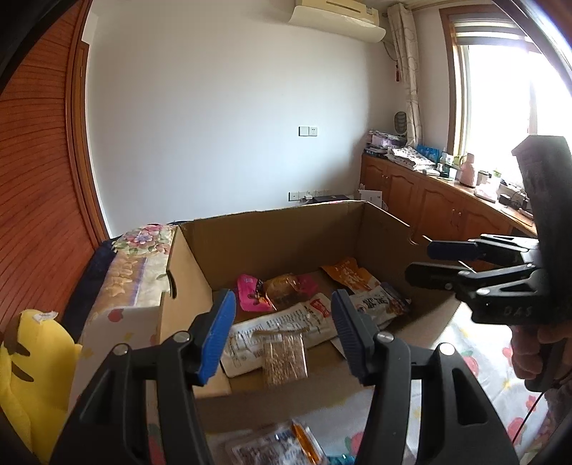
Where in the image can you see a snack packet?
(279, 445)

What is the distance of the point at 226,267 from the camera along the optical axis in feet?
1.06

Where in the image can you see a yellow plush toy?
[25, 375]

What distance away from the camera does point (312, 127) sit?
1.72 m

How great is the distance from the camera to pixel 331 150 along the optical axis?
1.88 meters

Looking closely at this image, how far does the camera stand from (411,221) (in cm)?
151.8

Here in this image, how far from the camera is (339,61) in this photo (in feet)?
4.76

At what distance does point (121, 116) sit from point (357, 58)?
6.950 ft

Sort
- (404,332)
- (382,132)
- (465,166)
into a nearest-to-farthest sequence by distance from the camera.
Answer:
(404,332), (465,166), (382,132)

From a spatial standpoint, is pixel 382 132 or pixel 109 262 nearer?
pixel 109 262

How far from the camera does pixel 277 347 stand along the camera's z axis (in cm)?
21.9

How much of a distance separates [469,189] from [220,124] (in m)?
1.89

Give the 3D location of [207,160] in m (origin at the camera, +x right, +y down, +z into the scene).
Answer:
(-0.625, -0.623, 1.626)

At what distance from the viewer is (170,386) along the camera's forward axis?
0.158 ft

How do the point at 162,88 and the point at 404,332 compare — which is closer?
the point at 404,332

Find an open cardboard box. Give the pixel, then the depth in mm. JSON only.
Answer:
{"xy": [286, 229], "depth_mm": 325}

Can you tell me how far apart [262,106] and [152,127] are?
2.944ft

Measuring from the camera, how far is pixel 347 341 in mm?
85

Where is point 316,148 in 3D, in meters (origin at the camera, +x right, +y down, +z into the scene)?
(0.285, -0.788, 1.827)

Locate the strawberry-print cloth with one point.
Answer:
(475, 351)

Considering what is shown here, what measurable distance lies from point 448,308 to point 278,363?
181 mm
